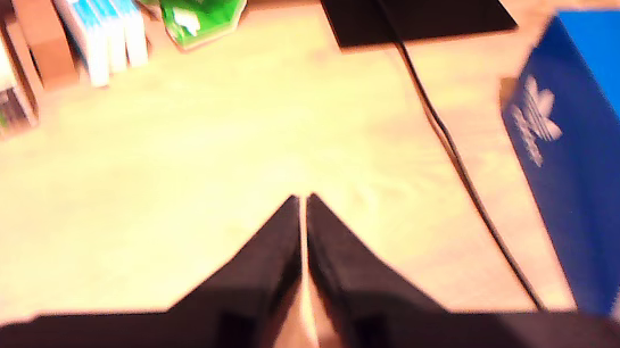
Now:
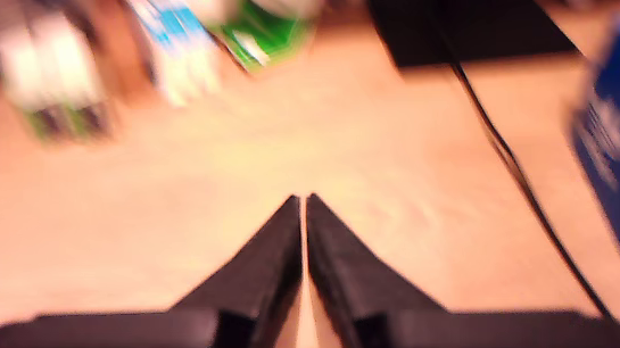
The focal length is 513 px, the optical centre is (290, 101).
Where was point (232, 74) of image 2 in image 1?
[162, 46]
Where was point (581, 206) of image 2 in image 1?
[508, 180]
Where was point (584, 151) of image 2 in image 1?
[512, 125]
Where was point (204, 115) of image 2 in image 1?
[134, 93]
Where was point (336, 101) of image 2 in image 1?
[273, 75]
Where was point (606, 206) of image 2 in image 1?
[531, 180]
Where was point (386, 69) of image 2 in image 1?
[324, 37]
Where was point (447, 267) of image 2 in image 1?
[382, 248]
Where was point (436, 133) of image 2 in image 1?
[373, 108]
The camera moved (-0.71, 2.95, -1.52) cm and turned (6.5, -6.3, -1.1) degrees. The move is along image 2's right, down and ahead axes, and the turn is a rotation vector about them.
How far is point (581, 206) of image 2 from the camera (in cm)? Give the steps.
Same point in image 1: (508, 180)
Lens distortion: small
Corrected for the turn = (508, 180) rotated by (-6.5, 6.3, 1.1) degrees = (583, 252)
Disparity in y = 252 - 206 = 46 px
Pixels from centre = 252 - 101 = 151 px
Depth = (focal length * move down - pixels from centre * move ahead) / disparity = (513 * 2.95 - 151 * (-1.52)) / 46 = (1513.35 - (-229.52)) / 46 = 1742.87 / 46 = 37.9 cm
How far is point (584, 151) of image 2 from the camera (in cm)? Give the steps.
Same point in image 1: (512, 125)
Lens distortion: small
Corrected for the turn = (512, 125) rotated by (-6.5, 6.3, 1.1) degrees = (585, 192)
Disparity in y = 192 - 151 = 41 px
Pixels from centre = 192 - 101 = 91 px
Depth = (focal length * move down - pixels from centre * move ahead) / disparity = (513 * 2.95 - 91 * (-1.52)) / 41 = (1513.35 - (-138.32)) / 41 = 1651.67 / 41 = 40.3 cm
